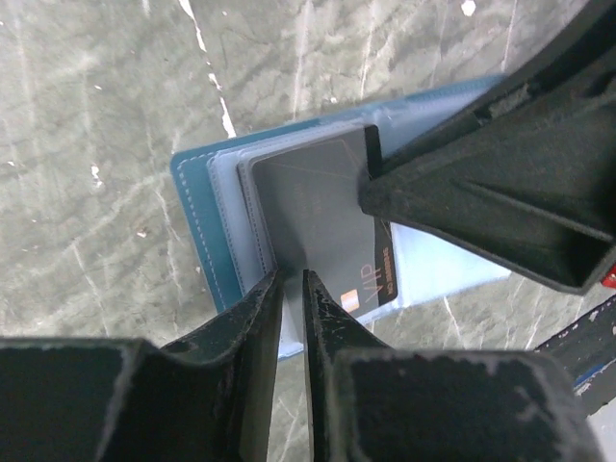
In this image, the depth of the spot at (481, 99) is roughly 14 centimetres.
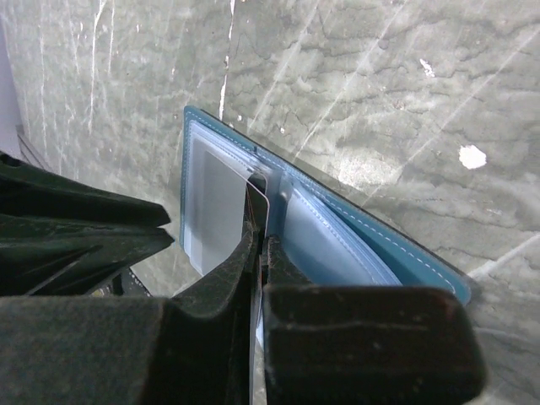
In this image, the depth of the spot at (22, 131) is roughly 55 centimetres.
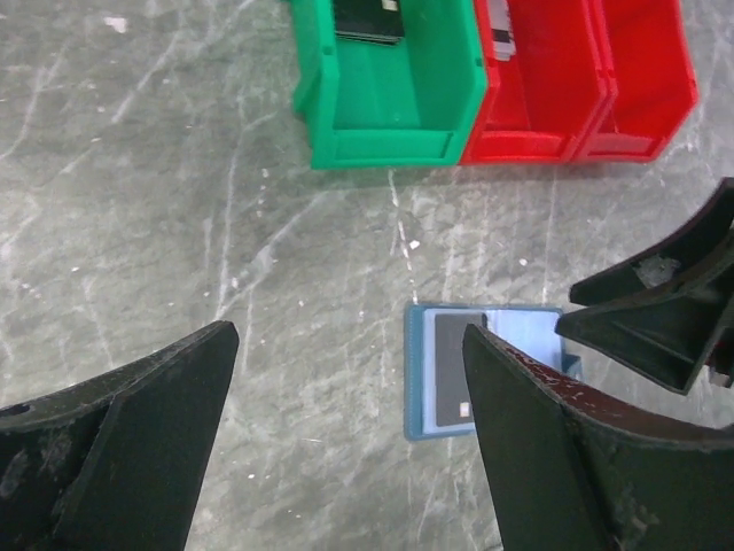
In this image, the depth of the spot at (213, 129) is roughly 32 centimetres.
